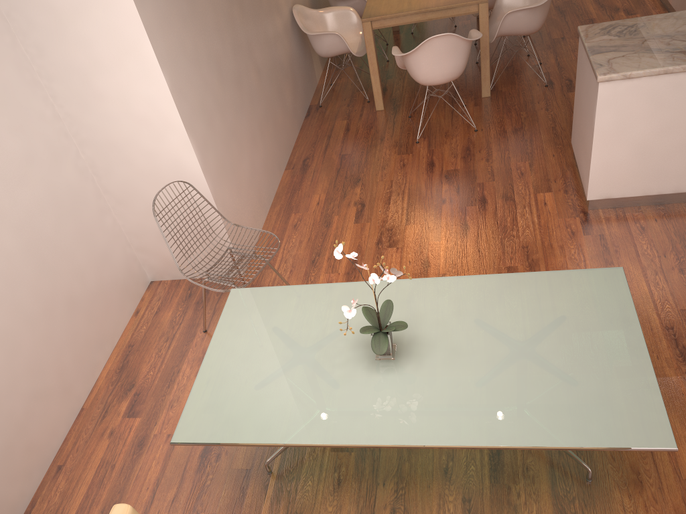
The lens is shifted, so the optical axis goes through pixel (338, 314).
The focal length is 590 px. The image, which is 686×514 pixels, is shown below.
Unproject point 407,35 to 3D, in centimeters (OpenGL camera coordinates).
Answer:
(78, 316, -668)

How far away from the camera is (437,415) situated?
224 centimetres

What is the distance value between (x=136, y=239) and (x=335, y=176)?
1.67 metres

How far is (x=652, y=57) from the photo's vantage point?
323cm

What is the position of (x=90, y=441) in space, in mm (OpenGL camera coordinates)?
(-1364, -698, -3244)

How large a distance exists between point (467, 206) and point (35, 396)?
2.94 meters

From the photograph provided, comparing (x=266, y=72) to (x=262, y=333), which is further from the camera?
(x=266, y=72)

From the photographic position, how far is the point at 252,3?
4.44 metres

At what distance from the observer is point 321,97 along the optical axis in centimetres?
572

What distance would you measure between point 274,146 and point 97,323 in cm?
206

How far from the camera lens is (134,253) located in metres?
4.03

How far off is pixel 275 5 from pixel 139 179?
7.58 ft

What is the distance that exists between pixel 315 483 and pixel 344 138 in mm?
3376

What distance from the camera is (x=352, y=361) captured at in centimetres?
252

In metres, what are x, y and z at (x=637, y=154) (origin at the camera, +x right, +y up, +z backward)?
(1.77, 0.94, -3.49)

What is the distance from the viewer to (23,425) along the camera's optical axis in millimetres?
3008

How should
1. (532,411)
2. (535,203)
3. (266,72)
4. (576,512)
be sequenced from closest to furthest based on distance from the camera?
1. (532,411)
2. (576,512)
3. (535,203)
4. (266,72)

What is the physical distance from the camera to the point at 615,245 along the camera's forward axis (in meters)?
3.53

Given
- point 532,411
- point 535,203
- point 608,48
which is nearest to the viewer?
point 532,411

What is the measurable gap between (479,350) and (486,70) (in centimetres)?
353

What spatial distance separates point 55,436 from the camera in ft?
10.6

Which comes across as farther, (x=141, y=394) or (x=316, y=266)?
(x=316, y=266)
